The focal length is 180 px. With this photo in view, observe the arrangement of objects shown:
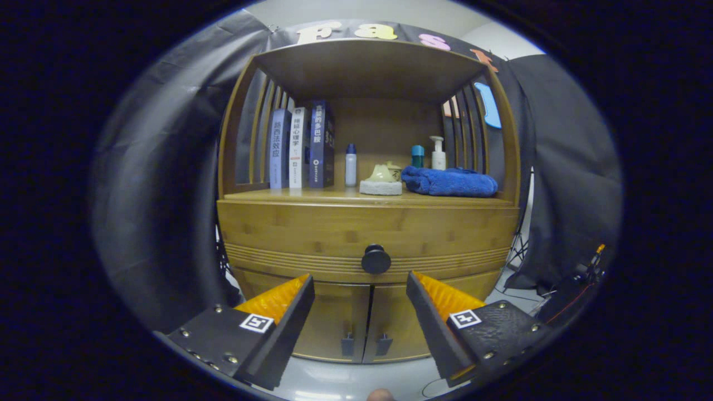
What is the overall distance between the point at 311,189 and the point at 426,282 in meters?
0.320

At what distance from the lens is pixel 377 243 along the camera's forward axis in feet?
0.868

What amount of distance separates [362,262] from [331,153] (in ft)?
1.266

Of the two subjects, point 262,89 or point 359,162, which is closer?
point 262,89

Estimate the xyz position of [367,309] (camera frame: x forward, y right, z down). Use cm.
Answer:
(29.1, 1.6, 21.7)

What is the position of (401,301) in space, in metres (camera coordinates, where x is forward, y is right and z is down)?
(0.284, 0.076, 0.195)

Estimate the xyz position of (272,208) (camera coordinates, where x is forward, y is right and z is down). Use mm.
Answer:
(251, -130, 0)

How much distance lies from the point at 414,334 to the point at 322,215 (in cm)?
37.6

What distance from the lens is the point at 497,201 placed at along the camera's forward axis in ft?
0.899

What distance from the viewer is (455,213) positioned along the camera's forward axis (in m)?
0.254

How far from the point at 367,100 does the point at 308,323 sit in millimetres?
761

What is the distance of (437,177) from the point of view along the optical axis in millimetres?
301

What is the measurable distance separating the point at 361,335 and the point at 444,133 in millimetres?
726

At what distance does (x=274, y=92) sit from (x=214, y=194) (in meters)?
0.468

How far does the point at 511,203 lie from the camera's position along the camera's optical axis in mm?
258

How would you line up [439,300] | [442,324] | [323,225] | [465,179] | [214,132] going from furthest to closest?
[214,132] → [465,179] → [323,225] → [439,300] → [442,324]

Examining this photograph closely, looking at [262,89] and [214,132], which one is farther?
[214,132]

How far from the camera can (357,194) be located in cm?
31.5

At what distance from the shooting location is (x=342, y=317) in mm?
297

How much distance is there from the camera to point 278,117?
0.384 m

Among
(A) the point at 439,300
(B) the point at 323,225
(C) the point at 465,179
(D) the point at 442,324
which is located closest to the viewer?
(D) the point at 442,324

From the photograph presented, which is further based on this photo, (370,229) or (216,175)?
(216,175)

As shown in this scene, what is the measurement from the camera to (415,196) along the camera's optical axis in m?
0.294
